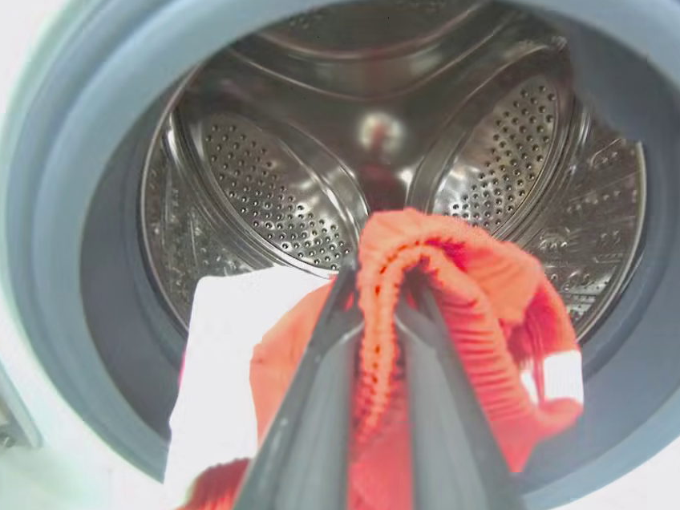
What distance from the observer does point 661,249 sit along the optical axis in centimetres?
20.3

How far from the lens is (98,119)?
0.460 ft

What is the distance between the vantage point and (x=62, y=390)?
21.4 cm

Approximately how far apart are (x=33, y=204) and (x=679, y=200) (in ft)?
0.939

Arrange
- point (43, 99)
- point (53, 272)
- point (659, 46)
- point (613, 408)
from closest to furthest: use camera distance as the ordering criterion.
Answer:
1. point (659, 46)
2. point (43, 99)
3. point (53, 272)
4. point (613, 408)

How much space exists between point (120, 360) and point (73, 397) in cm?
3.5

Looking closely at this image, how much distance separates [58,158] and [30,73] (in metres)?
0.029

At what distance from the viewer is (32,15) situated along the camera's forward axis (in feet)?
0.413

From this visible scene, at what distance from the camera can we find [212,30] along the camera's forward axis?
0.121 metres

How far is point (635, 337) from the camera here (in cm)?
22.8

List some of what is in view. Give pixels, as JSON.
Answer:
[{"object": "drum", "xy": [261, 192]}]

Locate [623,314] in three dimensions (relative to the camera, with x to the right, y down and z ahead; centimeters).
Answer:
(18.4, 4.0, 23.8)

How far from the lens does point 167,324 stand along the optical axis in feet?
0.851

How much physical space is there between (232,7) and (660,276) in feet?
0.818

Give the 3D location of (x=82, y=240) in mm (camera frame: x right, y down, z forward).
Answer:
(-102, -6, 169)

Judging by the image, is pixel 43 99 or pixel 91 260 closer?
pixel 43 99

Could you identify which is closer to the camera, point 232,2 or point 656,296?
point 232,2

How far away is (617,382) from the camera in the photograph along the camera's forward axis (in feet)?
0.766
